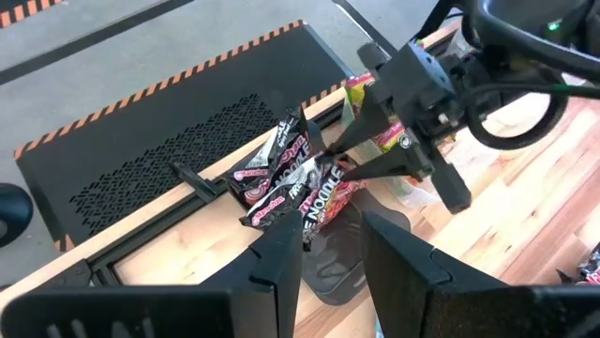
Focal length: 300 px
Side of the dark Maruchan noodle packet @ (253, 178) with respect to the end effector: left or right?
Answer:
left
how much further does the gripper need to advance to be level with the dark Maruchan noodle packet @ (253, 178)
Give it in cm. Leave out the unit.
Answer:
22.1
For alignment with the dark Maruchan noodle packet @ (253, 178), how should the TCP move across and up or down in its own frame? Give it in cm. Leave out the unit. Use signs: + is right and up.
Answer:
-6.6, -6.9
